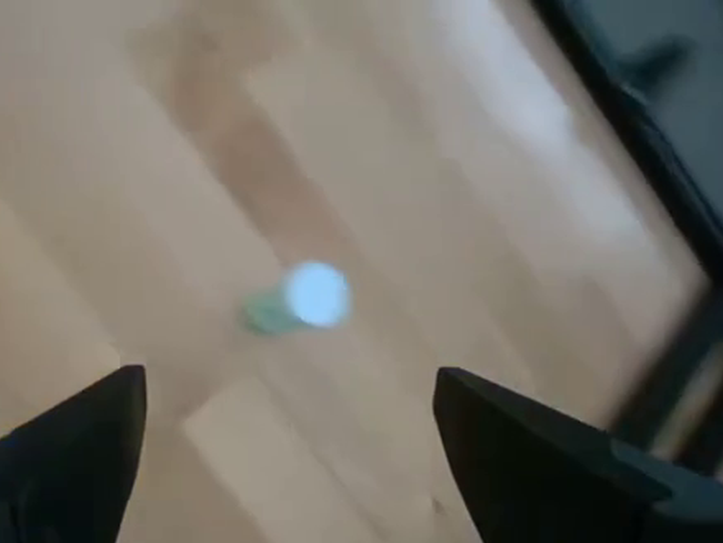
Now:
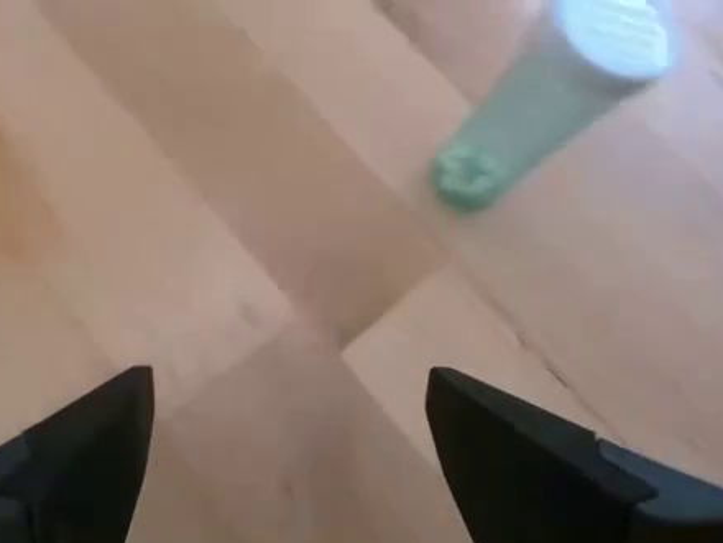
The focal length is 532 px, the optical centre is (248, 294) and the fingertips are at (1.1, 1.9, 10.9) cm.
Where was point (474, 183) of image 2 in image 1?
[269, 323]
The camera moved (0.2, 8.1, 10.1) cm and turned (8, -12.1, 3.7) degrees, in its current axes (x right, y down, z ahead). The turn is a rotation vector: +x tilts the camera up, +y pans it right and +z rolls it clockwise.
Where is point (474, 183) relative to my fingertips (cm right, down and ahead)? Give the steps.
In image 1: (269, 323)
Lens distortion: small
With the camera's turn undone = (269, 323) rotated by (-8, 12.1, -3.7) degrees = (390, 396)
Shift in y = 396 − 183 = 213 px
Pixels from centre = 396 − 294 = 102 px
Depth = (focal length × move down − pixels from centre × move ahead) / shift = (532 × 8.1 − 102 × 10.1) / 213 = (4309.2 − 1030.2) / 213 = 3279 / 213 = 15.4 cm
Right of the camera = (x − centre x) × depth / focal length = (474 − 248) × 15.4 / 532 = 6.5 cm
Down from the camera = (y − centre y) × depth / focal length = (183 − 294) × 15.4 / 532 = -3.2 cm
Offset = (right, down, depth) − fingertips = (6.5, -3.2, 15.4) − (1.1, 1.9, 10.9) = (5.4, -5.1, 4.5) cm
Between the fingers? no
